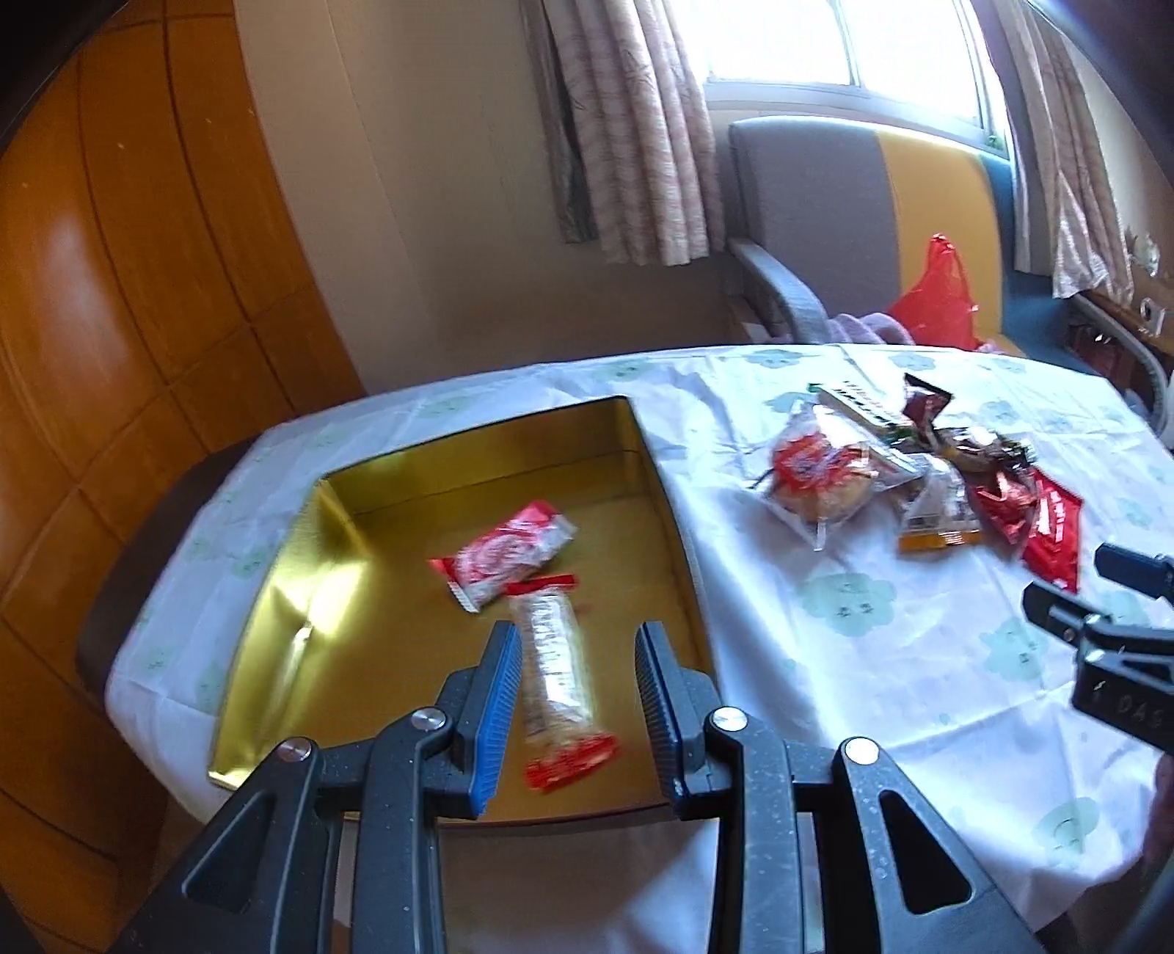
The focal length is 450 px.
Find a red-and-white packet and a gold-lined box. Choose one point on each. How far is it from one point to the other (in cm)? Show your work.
Red-and-white packet: at (507, 555), depth ≈ 28.7 cm
Gold-lined box: at (331, 558), depth ≈ 34.7 cm
Gap across the image ≈ 16.8 cm
Depth gap = 34.7 − 28.7 = 6.0 cm
Distance = √(gap across the image² + depth gap²) = √(16.8² + 6.0²) = 17.8 cm
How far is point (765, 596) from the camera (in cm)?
23.9
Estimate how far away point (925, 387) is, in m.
0.301
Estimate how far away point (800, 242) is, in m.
0.843
